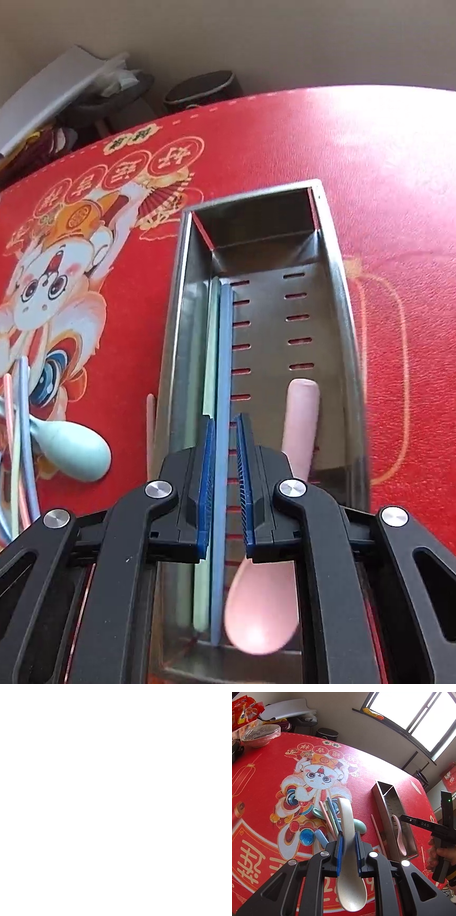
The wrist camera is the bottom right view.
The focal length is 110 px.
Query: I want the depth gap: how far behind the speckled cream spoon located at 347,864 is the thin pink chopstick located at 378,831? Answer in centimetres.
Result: 17.9 centimetres.
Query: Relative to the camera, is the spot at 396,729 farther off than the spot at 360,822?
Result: Yep.
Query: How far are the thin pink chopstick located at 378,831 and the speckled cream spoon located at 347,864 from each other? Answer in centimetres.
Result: 20.2 centimetres.
